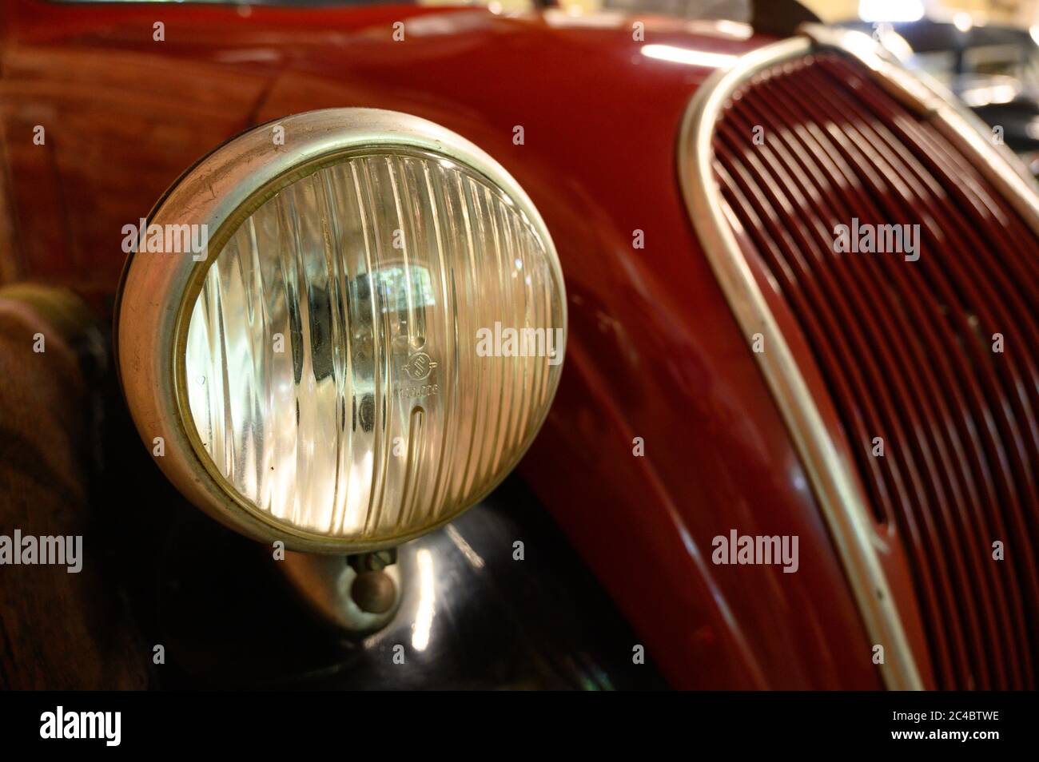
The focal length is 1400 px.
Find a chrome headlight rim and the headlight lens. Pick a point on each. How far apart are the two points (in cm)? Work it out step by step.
Chrome headlight rim: pixel (183, 283), depth ≈ 61.6 cm
Headlight lens: pixel (367, 343), depth ≈ 64.4 cm
Difference in the image plane ≈ 8.2 cm
Depth difference = 64.4 − 61.6 = 2.8 cm
Straight-line distance = √(difference in the image plane² + depth difference²) = √(8.2² + 2.8²) = 8.7 cm
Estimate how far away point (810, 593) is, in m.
0.76
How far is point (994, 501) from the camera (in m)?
0.82
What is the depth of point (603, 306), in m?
0.80
